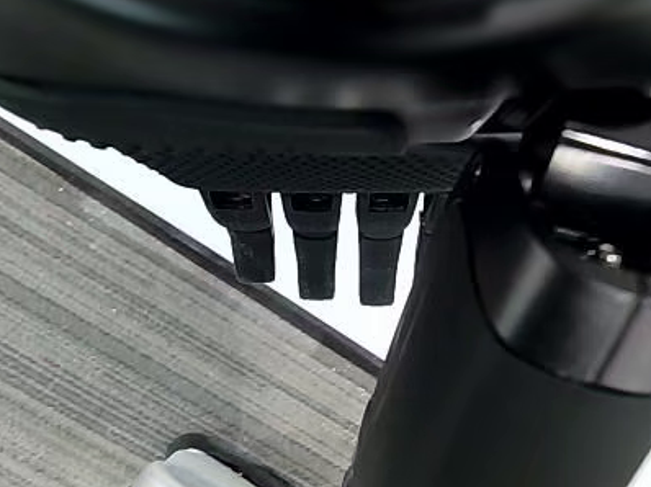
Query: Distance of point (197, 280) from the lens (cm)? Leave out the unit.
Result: 63.3
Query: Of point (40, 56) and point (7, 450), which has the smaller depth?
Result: point (40, 56)
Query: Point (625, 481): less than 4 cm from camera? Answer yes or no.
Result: No.
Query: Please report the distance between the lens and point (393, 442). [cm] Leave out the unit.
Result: 7.6
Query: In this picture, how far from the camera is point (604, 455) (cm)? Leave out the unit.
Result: 6.1
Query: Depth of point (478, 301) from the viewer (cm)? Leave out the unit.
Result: 6.0
